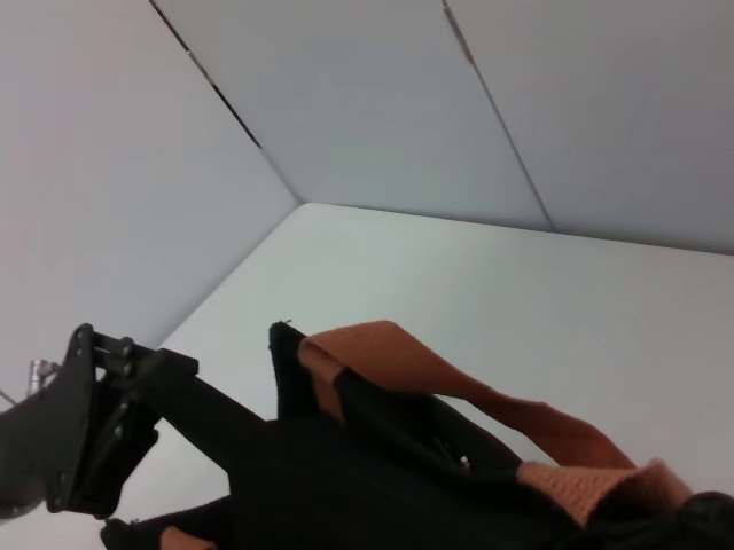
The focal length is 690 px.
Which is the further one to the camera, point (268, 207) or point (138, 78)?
point (268, 207)

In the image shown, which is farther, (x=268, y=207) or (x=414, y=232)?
(x=268, y=207)

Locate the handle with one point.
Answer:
(390, 356)

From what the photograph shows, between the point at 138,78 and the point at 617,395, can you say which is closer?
the point at 617,395

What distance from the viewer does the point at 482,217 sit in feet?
2.195

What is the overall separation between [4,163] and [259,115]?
0.880 ft

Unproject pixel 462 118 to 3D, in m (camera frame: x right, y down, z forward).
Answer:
(0.071, -0.128, 0.565)

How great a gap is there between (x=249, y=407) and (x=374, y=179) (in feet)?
0.896

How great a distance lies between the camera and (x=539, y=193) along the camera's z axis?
1.901 ft

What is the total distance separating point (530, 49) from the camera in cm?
45.8

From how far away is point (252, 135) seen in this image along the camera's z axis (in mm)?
863

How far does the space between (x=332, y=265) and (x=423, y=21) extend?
12.77 inches

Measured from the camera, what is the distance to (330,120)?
0.708 meters

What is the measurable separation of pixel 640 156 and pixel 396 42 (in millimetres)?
204

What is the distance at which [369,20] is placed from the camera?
54.1cm

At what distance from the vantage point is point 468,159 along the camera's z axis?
607 mm

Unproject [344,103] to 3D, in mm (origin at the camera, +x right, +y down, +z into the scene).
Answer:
(-29, -165, 665)

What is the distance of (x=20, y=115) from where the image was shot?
699 mm
